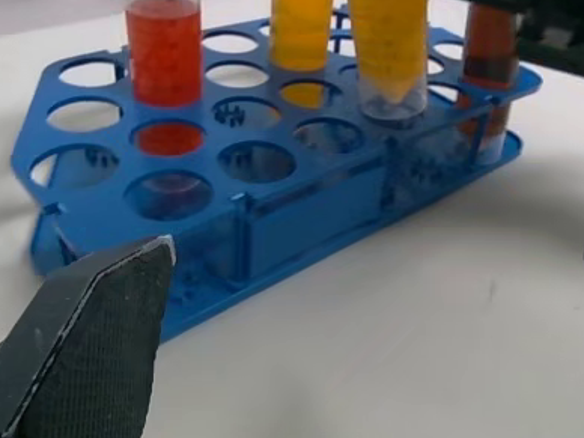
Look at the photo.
> I need to know if pixel x=86, y=399 is closer than 10 centimetres to the camera.
A) Yes
B) No
A
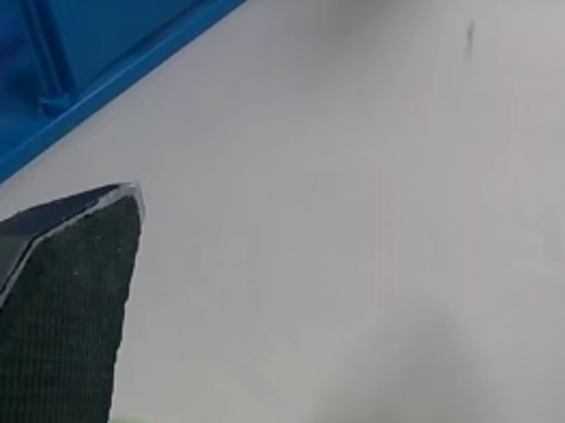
> I need to know if pixel x=22, y=351 is closer than 20 centimetres to the camera.
A) No
B) Yes
B
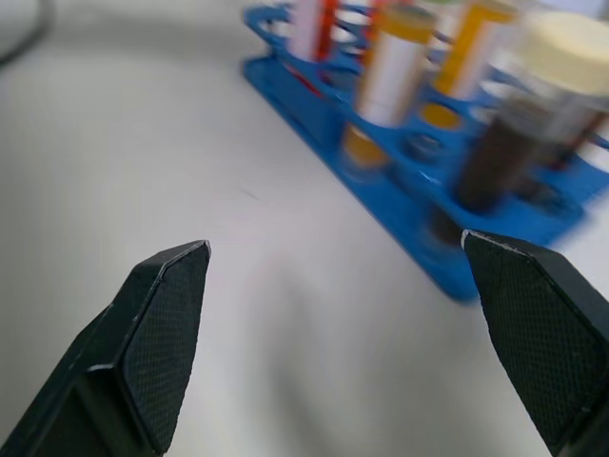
> I need to know if pixel x=308, y=275 is closer than 8 centimetres to the camera.
A) Yes
B) No
B
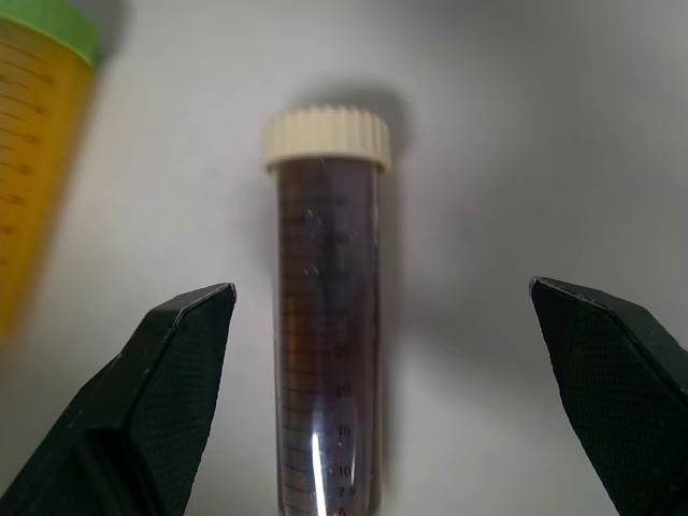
> I need to know if pixel x=386, y=140 is closer than 8 centimetres to the camera.
A) No
B) Yes
A
